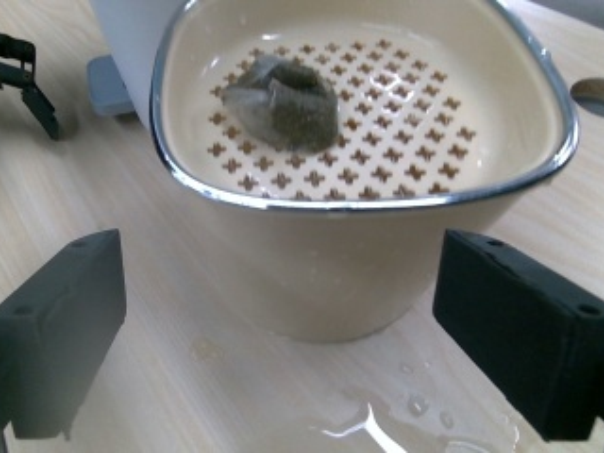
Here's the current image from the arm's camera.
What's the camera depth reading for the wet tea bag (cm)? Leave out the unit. 15.5
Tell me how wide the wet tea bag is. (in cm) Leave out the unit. 4.8
